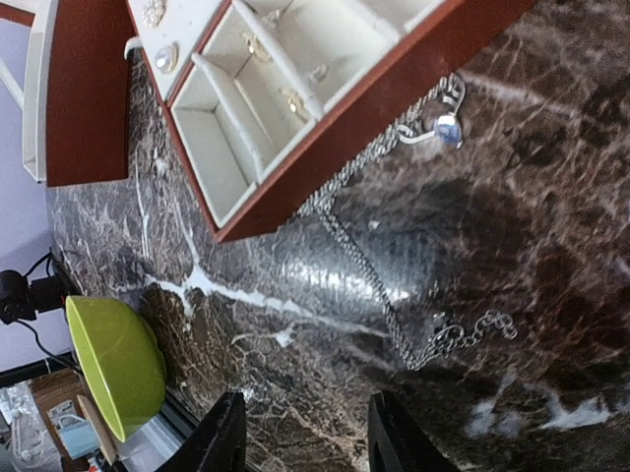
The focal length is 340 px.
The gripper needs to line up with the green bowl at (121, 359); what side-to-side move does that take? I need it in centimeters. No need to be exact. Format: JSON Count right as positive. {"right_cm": -11}
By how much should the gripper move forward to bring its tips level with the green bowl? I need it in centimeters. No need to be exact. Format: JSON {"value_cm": 6}
